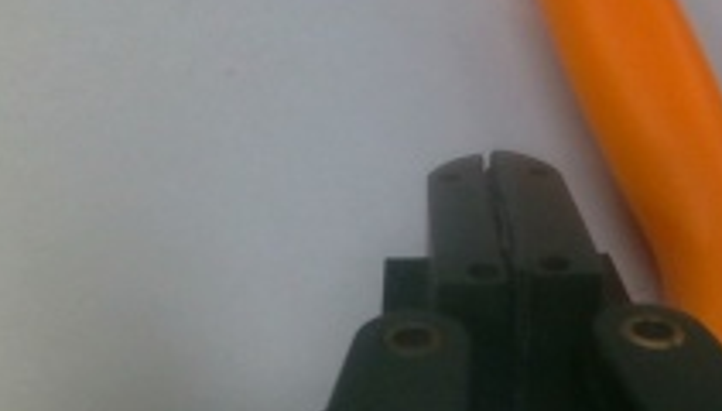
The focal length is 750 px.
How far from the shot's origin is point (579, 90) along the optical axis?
0.383ft

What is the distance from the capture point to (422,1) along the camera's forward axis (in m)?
0.155

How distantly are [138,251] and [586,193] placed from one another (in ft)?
0.259

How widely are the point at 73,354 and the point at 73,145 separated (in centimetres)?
4.2

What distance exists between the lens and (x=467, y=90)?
0.143 metres

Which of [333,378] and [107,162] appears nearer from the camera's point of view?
[333,378]

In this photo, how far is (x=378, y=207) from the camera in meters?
0.134

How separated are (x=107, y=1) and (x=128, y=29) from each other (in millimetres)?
10

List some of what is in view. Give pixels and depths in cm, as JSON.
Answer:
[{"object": "orange-handled brush", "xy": [658, 125], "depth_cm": 9.8}]

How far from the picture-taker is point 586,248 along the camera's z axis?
0.080m

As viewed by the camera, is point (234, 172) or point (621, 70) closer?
point (621, 70)

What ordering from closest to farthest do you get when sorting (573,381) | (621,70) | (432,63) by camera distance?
(573,381) < (621,70) < (432,63)

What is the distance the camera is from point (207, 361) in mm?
125

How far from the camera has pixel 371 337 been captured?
7.2 cm

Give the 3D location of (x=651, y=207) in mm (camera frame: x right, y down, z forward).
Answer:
(40, 0, 99)

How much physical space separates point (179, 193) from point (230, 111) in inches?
0.76

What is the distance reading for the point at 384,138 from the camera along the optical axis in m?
0.140

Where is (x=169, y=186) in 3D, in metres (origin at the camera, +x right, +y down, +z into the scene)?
(-0.035, -0.004, 0.141)
